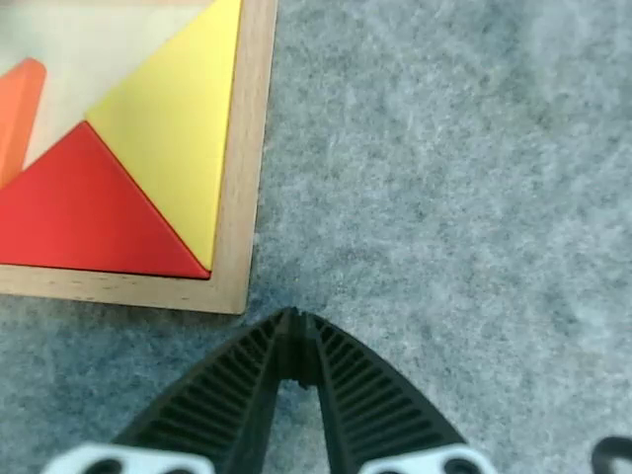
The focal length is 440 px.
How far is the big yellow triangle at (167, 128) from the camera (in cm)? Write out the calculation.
Actual size ≈ 4.6 cm
Opposite edges: (86, 119), (226, 135)
Size in pixels = sqrt((226 - 86)^2 + (135 - 119)^2) = 141 px
Depth = focal length * actual size / size in pixels = 440 * 4.6 / 141 = 14.4 cm
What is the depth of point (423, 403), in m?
0.089
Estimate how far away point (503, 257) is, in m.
0.135
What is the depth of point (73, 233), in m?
0.139
